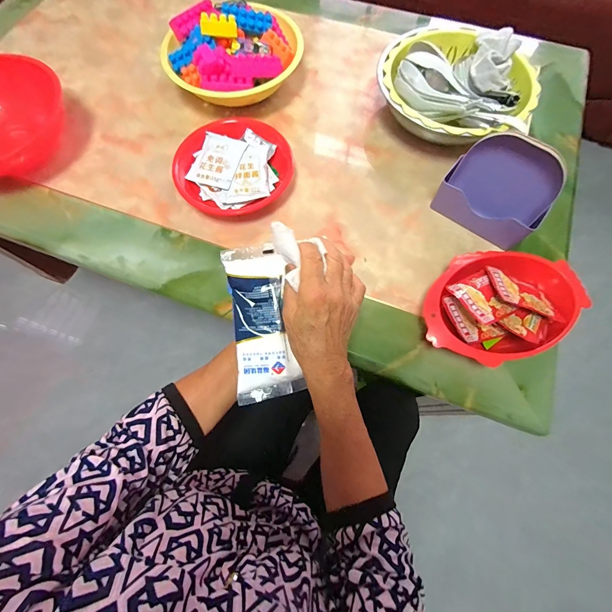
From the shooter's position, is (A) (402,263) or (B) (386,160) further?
(B) (386,160)

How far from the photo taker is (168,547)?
0.801 feet

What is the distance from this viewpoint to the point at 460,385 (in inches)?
16.66

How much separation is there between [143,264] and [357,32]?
67.1 cm

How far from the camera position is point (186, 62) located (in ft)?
1.814

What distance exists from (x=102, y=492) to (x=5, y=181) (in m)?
0.597

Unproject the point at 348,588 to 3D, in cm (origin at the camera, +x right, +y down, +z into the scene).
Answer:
(3.5, 23.5, 26.3)

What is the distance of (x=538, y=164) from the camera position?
1.339ft

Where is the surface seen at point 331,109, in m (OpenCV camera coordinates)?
(0.050, -0.377, 0.599)

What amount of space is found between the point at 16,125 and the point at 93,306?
58.2 centimetres

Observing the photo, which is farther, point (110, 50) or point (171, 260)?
point (110, 50)

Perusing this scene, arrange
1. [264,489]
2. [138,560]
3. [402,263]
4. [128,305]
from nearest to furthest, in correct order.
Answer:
[138,560] < [264,489] < [402,263] < [128,305]

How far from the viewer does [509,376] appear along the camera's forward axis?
42.5 cm

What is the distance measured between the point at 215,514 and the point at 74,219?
506mm

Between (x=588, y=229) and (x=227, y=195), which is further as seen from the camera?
(x=588, y=229)

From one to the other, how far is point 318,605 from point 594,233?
4.746 ft

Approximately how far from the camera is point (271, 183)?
519 millimetres

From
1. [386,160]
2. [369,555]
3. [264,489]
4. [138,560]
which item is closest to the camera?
[138,560]

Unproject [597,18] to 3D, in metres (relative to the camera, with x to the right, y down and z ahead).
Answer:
(0.823, -0.813, 0.893)

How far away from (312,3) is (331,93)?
0.969 feet

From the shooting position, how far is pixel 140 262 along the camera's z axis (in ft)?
1.601

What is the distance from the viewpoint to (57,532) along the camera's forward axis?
0.212 metres

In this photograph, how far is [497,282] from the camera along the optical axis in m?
0.409
